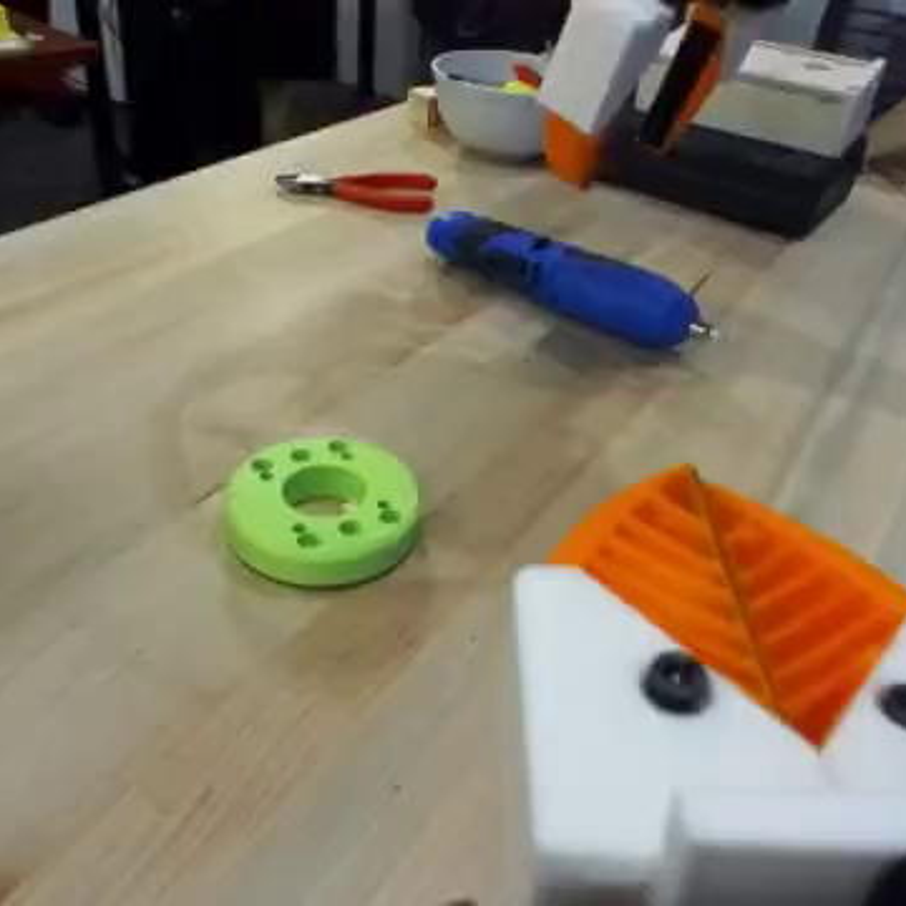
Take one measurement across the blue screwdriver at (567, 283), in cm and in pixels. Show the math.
Physical size ≈ 4.4 cm
Edge pixels: (556, 312), (581, 249)
Size in the image = sqrt((581 - 556)^2 + (312 - 249)^2) = 68 px
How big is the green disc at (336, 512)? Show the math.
Physical size ≈ 8.5 cm
Edge pixels: (225, 512), (419, 512)
Size in the image = 419 - 225 = 194 px
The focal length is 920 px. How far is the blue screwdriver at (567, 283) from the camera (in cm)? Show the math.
Depth = focal length * physical size / size in the image = 920 * 4.4 / 68 = 59.5 cm
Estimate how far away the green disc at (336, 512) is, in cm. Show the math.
Depth = focal length * physical size / size in the image = 920 * 8.5 / 194 = 40.3 cm
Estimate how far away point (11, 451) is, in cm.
45.5
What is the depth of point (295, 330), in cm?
57.6
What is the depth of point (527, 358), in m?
0.570
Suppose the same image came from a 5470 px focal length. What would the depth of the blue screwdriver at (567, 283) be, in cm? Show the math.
Depth = focal length * physical size / size in the image = 5470 * 4.4 / 68 = 353.9 cm
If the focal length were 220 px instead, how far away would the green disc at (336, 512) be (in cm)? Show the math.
Depth = focal length * physical size / size in the image = 220 * 8.5 / 194 = 9.6 cm
